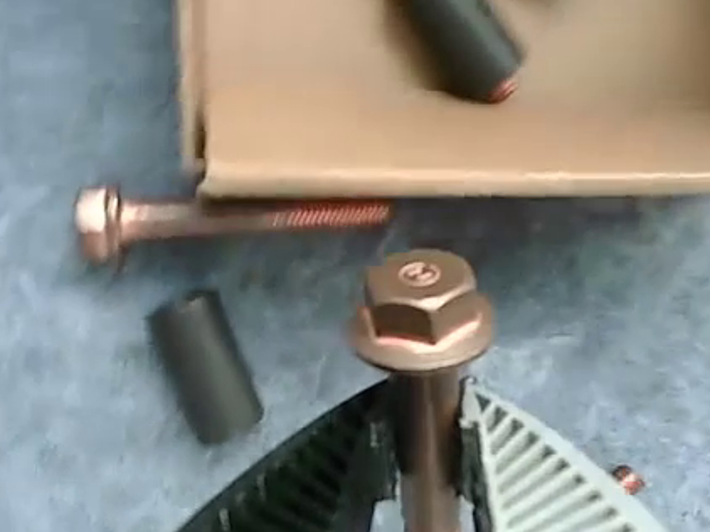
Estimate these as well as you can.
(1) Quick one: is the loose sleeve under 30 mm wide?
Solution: Yes.
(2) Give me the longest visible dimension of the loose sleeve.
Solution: 36 mm.
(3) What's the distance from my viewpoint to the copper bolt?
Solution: 105 mm.
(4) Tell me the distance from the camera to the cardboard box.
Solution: 166 mm.
